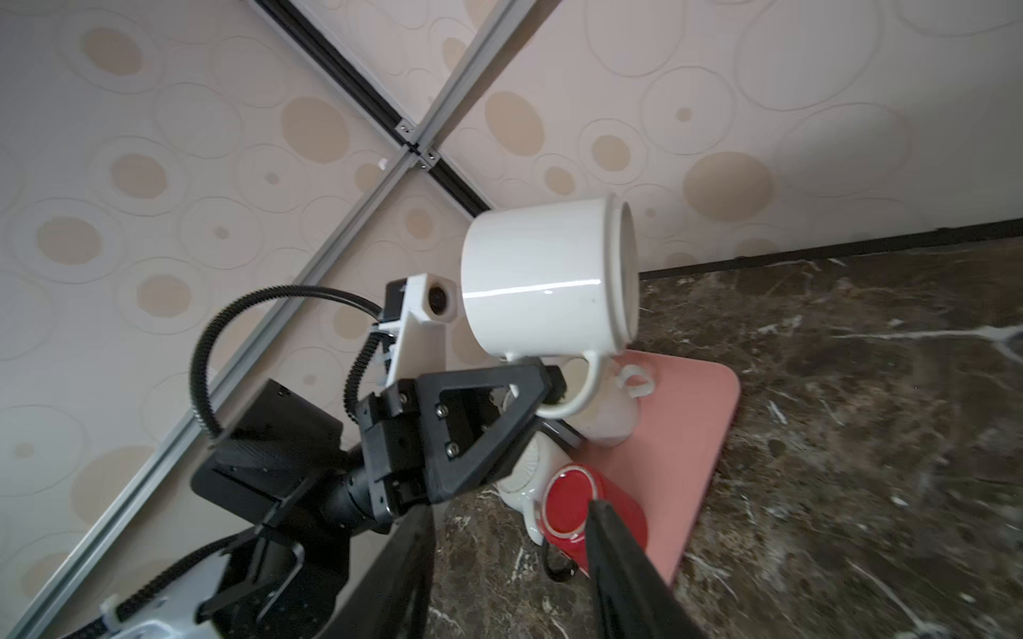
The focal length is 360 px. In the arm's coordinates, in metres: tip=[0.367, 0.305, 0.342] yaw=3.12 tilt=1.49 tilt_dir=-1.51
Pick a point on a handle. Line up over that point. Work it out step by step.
Handle: at (552, 411)
Spot straight below the gripper: below the picture
Offset right in the picture: about -0.017 m
Offset up in the picture: about 0.080 m
Picture right, in the arm's axes = (cos(yaw), sin(yaw)) = (cos(3.12), sin(3.12)) = (-1.000, 0.022)
Picture up, in the arm's axes = (-sin(yaw), cos(yaw)) = (-0.022, -1.000)
Move = offset right * picture right + offset up * picture up = -0.017 * (-1.000, 0.022) + 0.080 * (-0.022, -1.000) = (0.015, -0.080) m
New position = tip + move = (0.367, 0.305) + (0.015, -0.080) = (0.382, 0.225) m
Distance to move = sqrt(0.015^2 + (-0.080)^2) = 0.081 m
Lined up to begin with (within 0.02 m)? 0.081 >= 0.02, so no
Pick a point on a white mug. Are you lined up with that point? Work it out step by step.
White mug: at (520, 489)
Spot straight below the gripper: below the picture
Offset right in the picture: about -0.202 m
Offset up in the picture: about 0.205 m
Picture right, in the arm's axes = (cos(yaw), sin(yaw)) = (cos(3.12), sin(3.12)) = (-1.000, 0.022)
Picture up, in the arm's axes = (-sin(yaw), cos(yaw)) = (-0.022, -1.000)
Move = offset right * picture right + offset up * picture up = -0.202 * (-1.000, 0.022) + 0.205 * (-0.022, -1.000) = (0.197, -0.209) m
New position = tip + move = (0.367, 0.305) + (0.197, -0.209) = (0.564, 0.096) m
Distance to move = sqrt(0.197^2 + (-0.209)^2) = 0.287 m
Lined up (within 0.02 m)? 0.287 >= 0.02, so no
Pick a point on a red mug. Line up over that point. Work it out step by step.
Red mug: at (577, 484)
Spot straight below the gripper: below the picture
Offset right in the picture: about -0.123 m
Offset up in the picture: about 0.175 m
Picture right, in the arm's axes = (cos(yaw), sin(yaw)) = (cos(3.12), sin(3.12)) = (-1.000, 0.022)
Picture up, in the arm's axes = (-sin(yaw), cos(yaw)) = (-0.022, -1.000)
Move = offset right * picture right + offset up * picture up = -0.123 * (-1.000, 0.022) + 0.175 * (-0.022, -1.000) = (0.119, -0.178) m
New position = tip + move = (0.367, 0.305) + (0.119, -0.178) = (0.486, 0.127) m
Distance to move = sqrt(0.119^2 + (-0.178)^2) = 0.214 m
Lined up to begin with (within 0.02 m)? 0.214 >= 0.02, so no
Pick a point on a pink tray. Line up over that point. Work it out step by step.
Pink tray: at (662, 464)
Spot straight below the gripper: below the picture
Offset right in the picture: about -0.056 m
Offset up in the picture: about 0.208 m
Picture right, in the arm's axes = (cos(yaw), sin(yaw)) = (cos(3.12), sin(3.12)) = (-1.000, 0.022)
Picture up, in the arm's axes = (-sin(yaw), cos(yaw)) = (-0.022, -1.000)
Move = offset right * picture right + offset up * picture up = -0.056 * (-1.000, 0.022) + 0.208 * (-0.022, -1.000) = (0.051, -0.209) m
New position = tip + move = (0.367, 0.305) + (0.051, -0.209) = (0.418, 0.096) m
Distance to move = sqrt(0.051^2 + (-0.209)^2) = 0.215 m
Lined up to begin with (within 0.02 m)? 0.215 >= 0.02, so no
